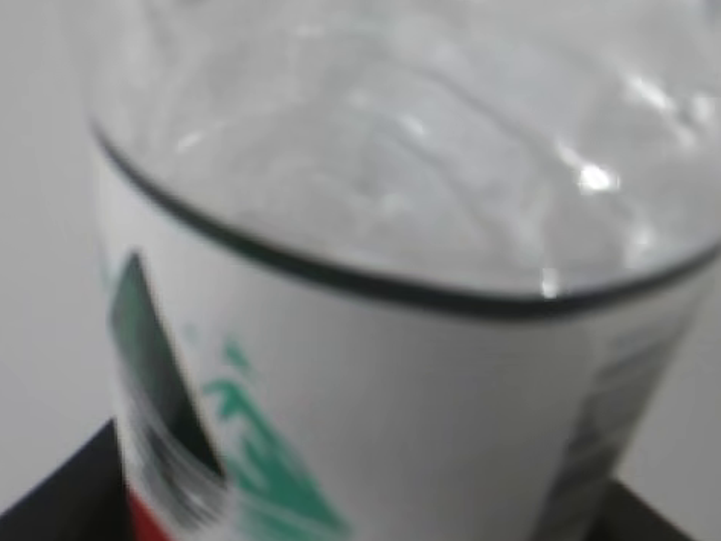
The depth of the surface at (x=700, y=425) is 207 mm.
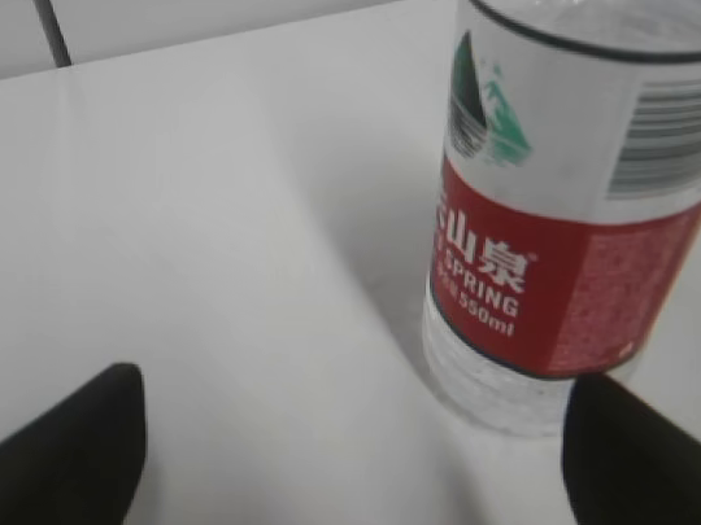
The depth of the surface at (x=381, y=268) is 237 mm.
